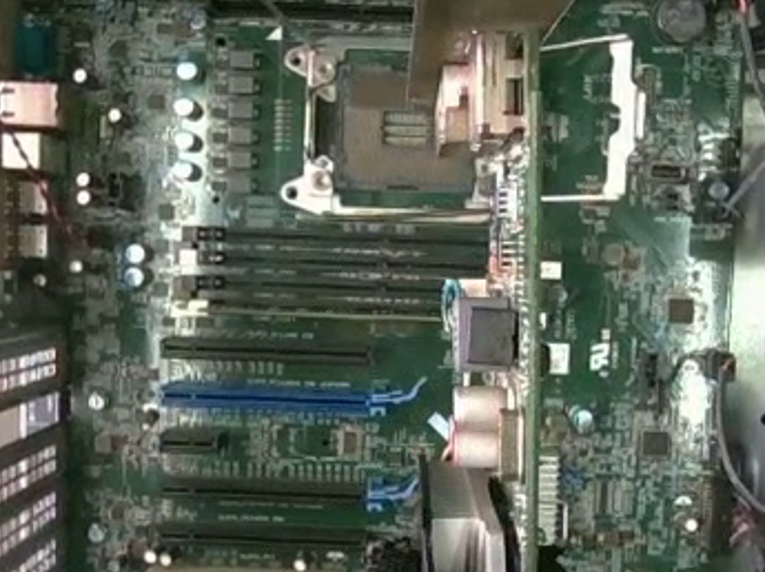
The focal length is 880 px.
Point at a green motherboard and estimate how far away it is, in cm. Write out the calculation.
Pixel: (264, 358)
Edge pixels: (67, 275), (725, 296)
Size in the image = sqrt((725 - 67)**2 + (296 - 275)**2) = 658 px
Physical size ~ 28.4 cm
Depth = focal length * physical size / size in the image = 880 * 28.4 / 658 = 38.0 cm
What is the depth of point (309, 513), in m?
0.38
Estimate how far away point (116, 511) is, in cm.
38.3
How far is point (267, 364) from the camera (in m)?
0.38
